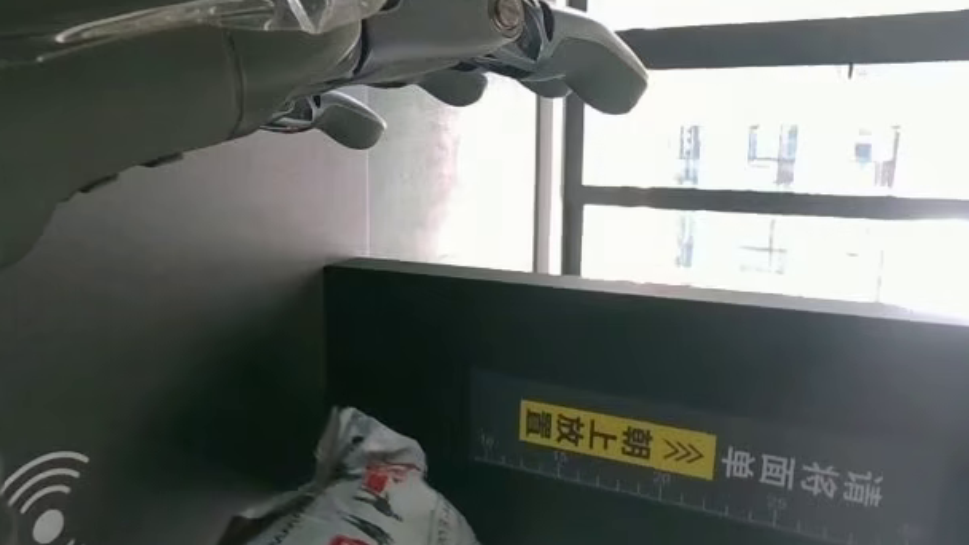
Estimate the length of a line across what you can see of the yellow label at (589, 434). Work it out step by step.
Actual size ≈ 9.5 cm
Endpoints: (520, 421), (714, 458)
Apparent size = sqrt((714 - 520)^2 + (458 - 421)^2) = 197 px
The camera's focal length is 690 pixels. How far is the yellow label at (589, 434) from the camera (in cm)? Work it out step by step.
Depth = focal length * actual size / apparent size = 690 * 9.5 / 197 = 33.3 cm
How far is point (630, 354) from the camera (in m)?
0.325
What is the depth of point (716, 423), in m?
0.310
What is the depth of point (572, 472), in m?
0.343
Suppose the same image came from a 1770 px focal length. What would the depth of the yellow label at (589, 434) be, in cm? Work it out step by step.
Depth = focal length * actual size / apparent size = 1770 * 9.5 / 197 = 85.4 cm
